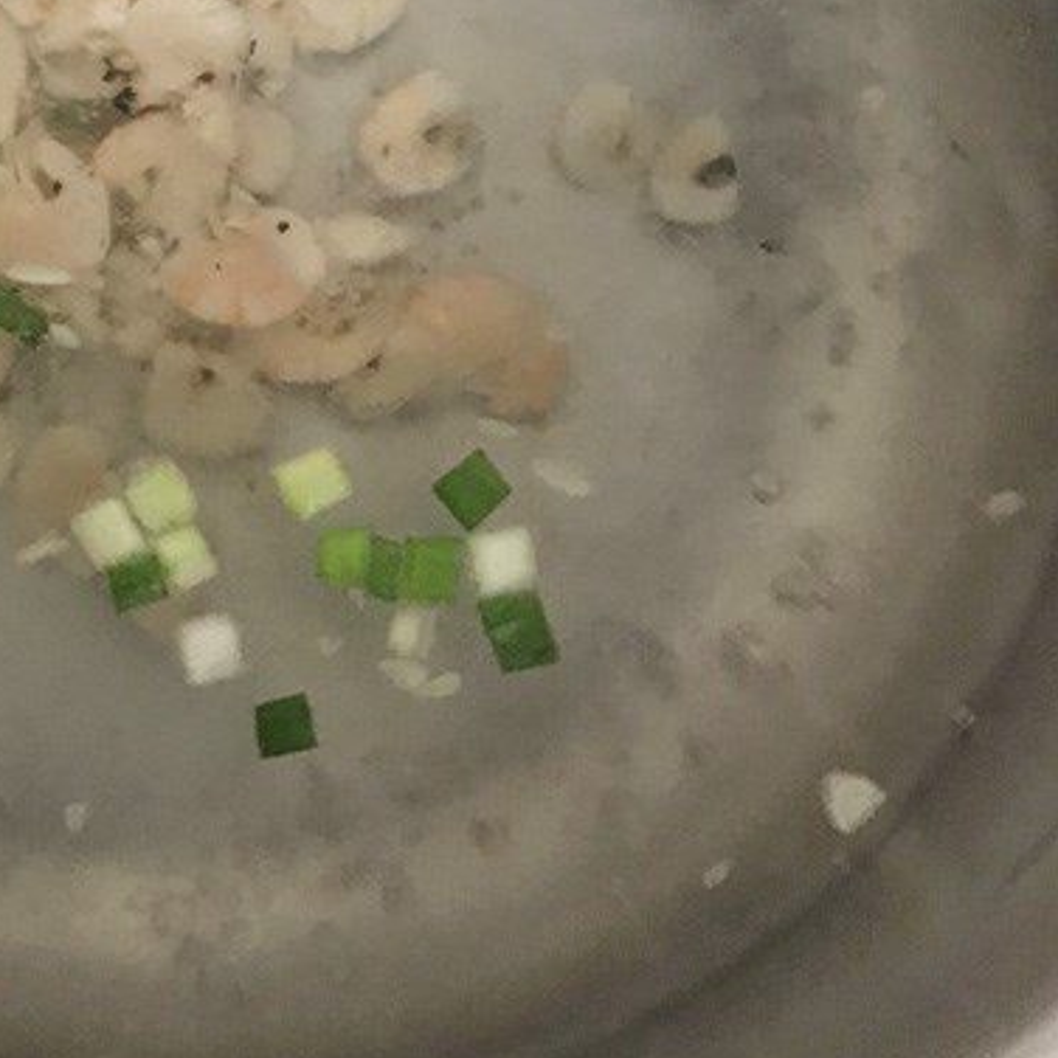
[INFO] depth of the cooked shrimp at (465, 350) (centimetres): 35.7
[INFO] camera-to-point (60, 294) distance (centimetres): 35.5
[INFO] point (164, 913) range from camera (centimetres): 34.4
[INFO] d(the cooked shrimp at (465, 350), point (60, 294)) (centimetres): 4.9
[INFO] point (741, 775) camera distance (centimetres): 34.9
[INFO] point (296, 747) depth estimate (centimetres): 34.8
